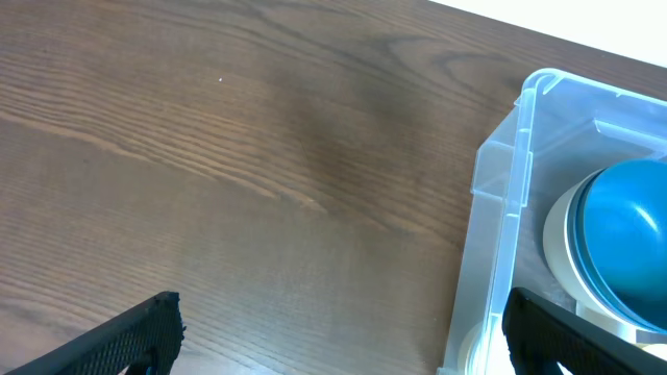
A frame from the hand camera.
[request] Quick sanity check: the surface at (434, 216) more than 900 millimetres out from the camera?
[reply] no
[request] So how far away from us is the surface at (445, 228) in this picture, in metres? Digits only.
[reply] 0.405
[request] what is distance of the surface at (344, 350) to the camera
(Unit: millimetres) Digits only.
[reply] 359
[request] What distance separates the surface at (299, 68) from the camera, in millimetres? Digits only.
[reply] 450
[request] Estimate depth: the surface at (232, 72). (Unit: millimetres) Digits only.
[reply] 440
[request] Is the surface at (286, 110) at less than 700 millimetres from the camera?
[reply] yes
